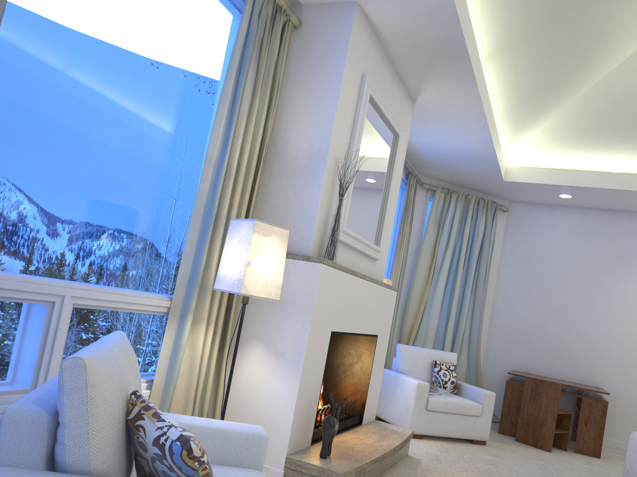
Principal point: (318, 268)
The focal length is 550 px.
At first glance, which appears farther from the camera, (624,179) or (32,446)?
(624,179)

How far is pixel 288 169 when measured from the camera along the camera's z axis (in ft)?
9.50

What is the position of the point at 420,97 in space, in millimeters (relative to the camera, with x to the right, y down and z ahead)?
(732, -1223, 3938)

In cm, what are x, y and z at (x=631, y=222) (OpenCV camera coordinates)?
(333, -48, 586)

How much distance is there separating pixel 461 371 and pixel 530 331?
2.91ft

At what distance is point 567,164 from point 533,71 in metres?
1.62

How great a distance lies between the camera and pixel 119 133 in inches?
84.1

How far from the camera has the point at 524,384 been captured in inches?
203

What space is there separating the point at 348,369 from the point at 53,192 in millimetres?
2375

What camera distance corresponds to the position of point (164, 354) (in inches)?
95.3

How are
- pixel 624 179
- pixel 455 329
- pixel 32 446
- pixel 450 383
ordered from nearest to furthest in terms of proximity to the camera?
pixel 32 446 → pixel 450 383 → pixel 624 179 → pixel 455 329

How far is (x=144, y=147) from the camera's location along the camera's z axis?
227 cm

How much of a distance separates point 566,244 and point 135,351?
518 cm

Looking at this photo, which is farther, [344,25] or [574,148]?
[574,148]

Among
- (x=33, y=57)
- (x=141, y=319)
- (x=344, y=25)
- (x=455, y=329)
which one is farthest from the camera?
(x=455, y=329)

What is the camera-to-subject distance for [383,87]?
3425 millimetres

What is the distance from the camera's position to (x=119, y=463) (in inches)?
48.8

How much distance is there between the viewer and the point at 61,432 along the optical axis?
115cm

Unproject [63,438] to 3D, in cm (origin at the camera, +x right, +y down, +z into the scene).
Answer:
(-53, 35, 114)

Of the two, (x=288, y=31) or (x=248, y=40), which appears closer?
(x=248, y=40)

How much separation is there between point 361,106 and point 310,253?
911mm

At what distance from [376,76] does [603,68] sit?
7.89 ft

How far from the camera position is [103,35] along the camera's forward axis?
2.00 m
